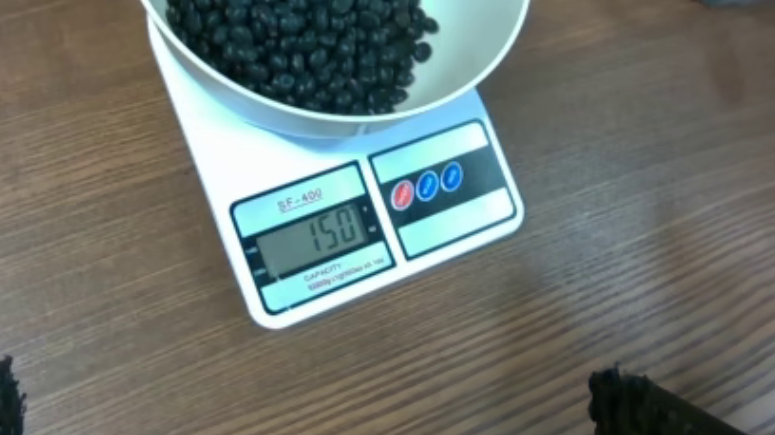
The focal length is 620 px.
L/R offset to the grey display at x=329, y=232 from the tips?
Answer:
0.4 cm right.
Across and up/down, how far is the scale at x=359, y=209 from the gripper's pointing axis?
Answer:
1.9 cm right / 7.1 cm down.
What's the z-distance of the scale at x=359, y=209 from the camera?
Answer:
About 30.0 cm.
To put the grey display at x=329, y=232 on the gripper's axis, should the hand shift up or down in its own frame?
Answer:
Down.
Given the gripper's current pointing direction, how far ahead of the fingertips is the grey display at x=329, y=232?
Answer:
About 18.4 cm.
